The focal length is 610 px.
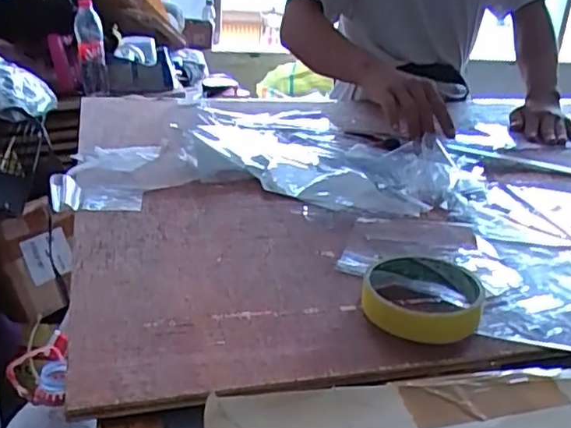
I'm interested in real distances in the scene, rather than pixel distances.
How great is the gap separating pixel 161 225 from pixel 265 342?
19.2 centimetres

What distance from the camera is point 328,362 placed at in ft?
1.243

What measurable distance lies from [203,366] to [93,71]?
1.216 metres

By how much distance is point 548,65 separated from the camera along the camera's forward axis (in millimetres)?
1025

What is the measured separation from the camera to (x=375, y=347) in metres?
0.396

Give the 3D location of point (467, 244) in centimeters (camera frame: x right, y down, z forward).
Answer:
(16.2, 2.7, 54.2)

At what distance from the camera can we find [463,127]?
0.961 meters

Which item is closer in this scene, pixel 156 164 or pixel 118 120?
pixel 156 164

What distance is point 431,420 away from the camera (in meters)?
0.336

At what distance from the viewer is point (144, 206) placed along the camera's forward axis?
57.6cm

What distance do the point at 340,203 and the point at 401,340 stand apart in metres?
0.234

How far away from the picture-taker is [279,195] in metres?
0.623

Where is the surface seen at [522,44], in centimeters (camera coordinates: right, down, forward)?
(42.6, -30.4, 108.5)

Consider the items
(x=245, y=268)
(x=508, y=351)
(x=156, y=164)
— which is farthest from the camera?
(x=156, y=164)

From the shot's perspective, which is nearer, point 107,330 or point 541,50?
point 107,330

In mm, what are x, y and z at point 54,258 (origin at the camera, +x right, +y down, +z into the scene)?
(-483, 93, 1276)

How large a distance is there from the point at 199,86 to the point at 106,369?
133.2cm

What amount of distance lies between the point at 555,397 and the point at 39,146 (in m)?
1.193

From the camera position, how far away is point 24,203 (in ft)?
3.904

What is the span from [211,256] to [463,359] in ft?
0.692

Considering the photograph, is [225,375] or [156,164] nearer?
[225,375]

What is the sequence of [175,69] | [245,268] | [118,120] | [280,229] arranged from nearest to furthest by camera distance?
1. [245,268]
2. [280,229]
3. [118,120]
4. [175,69]

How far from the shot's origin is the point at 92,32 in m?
1.380
